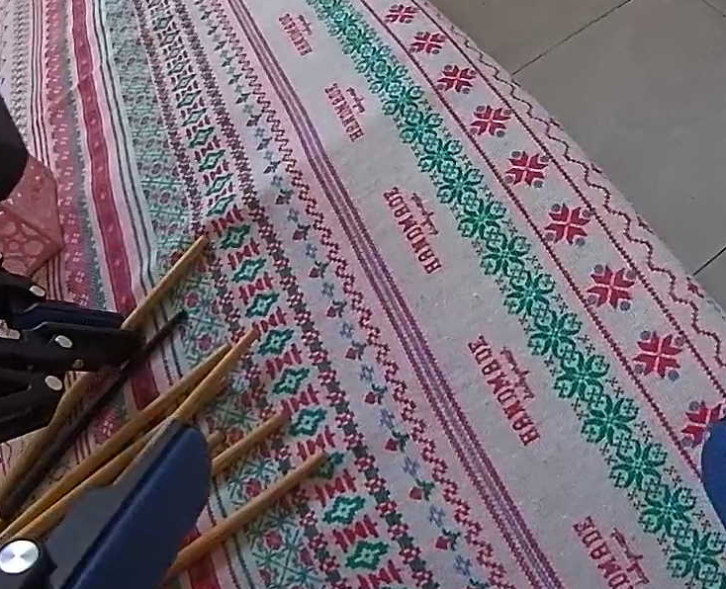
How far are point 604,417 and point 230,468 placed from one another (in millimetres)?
140

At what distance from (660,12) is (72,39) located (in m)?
0.604

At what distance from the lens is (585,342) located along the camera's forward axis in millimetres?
192

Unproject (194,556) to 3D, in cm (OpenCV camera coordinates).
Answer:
(-6.9, 10.2, 21.8)

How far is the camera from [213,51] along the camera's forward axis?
0.328m

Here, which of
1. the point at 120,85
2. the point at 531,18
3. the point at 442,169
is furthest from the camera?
the point at 531,18

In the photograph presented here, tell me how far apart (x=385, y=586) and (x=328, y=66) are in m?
0.229

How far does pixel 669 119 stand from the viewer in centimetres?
53.6

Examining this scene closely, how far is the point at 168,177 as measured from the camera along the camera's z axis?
0.300 meters

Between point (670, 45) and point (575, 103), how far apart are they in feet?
0.441

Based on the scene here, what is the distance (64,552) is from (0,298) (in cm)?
21.0

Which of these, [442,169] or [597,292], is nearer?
[597,292]

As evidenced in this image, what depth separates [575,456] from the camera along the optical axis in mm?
180

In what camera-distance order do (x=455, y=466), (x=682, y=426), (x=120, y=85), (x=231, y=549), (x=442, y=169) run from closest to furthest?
(x=682, y=426) < (x=455, y=466) < (x=231, y=549) < (x=442, y=169) < (x=120, y=85)

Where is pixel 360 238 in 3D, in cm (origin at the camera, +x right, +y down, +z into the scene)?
(-0.1, -2.2, 24.0)

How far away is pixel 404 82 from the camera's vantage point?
259 mm

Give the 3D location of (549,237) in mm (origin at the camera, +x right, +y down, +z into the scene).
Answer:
(66, -20, 210)

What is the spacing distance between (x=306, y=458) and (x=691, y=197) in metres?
0.455

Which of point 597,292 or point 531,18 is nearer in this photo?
point 597,292

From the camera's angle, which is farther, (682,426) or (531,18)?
(531,18)

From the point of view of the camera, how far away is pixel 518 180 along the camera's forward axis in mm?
223

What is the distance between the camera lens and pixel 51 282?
31.1 centimetres

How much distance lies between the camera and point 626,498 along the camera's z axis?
0.554 ft
